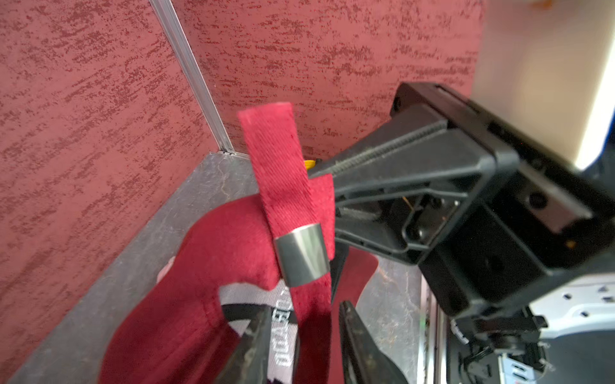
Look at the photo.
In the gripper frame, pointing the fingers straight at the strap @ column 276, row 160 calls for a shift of 0.010 m left and 0.063 m up.
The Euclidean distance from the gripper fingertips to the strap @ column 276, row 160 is 0.064 m.
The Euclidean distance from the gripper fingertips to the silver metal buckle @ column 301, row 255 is 0.033 m.
